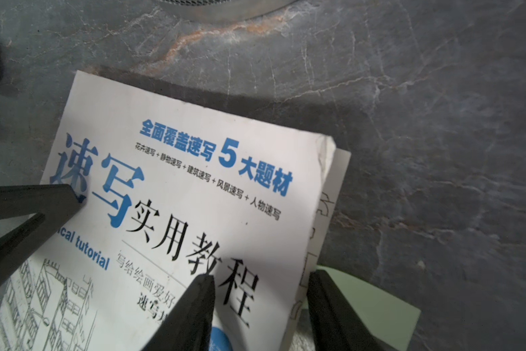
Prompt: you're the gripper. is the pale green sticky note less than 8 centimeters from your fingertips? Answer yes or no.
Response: yes

